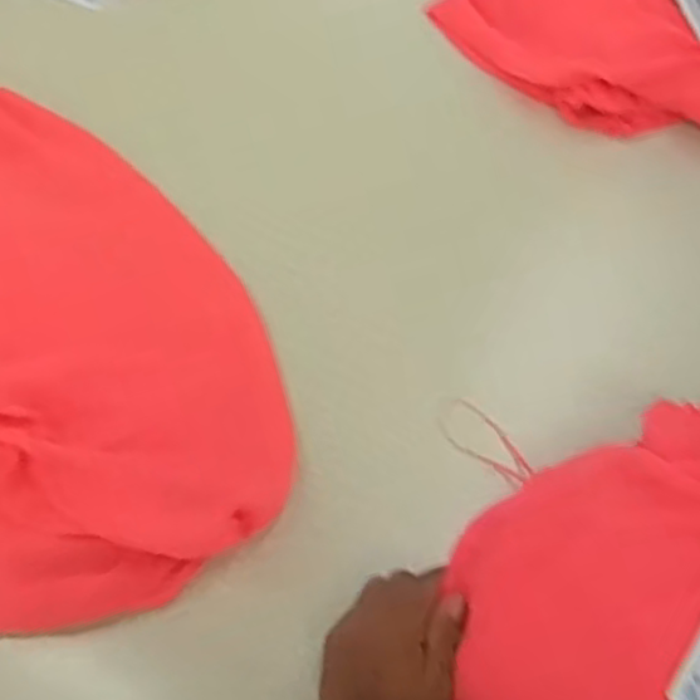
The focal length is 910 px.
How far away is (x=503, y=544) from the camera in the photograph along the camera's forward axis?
0.581m

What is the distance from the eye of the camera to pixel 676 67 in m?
0.764

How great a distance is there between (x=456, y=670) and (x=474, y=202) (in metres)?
0.388

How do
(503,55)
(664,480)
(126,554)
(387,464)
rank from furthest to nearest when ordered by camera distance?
(503,55) > (387,464) > (126,554) > (664,480)

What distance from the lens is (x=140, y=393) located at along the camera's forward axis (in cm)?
68.6

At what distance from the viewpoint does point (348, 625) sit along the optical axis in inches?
23.84

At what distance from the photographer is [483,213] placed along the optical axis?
0.772m

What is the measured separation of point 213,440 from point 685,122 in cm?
47.6

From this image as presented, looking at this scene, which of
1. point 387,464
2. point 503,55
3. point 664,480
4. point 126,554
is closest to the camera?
point 664,480

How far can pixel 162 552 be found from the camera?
0.633 metres

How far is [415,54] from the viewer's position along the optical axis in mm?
814

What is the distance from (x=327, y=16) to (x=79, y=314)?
0.355 metres

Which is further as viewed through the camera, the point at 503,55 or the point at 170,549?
the point at 503,55

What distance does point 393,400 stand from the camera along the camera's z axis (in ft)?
2.353

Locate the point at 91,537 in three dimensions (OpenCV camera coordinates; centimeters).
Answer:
(-17.4, 12.7, 61.8)

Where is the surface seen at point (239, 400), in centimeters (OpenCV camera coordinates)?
(-8.5, 3.9, 70.4)

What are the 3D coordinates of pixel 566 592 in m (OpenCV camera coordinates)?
(0.135, 0.151, 0.557)

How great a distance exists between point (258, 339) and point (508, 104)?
30.3 cm

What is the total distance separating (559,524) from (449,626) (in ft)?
0.322

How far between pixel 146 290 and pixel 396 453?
0.234 metres

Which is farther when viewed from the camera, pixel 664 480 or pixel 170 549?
pixel 170 549

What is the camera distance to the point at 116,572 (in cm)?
62.2
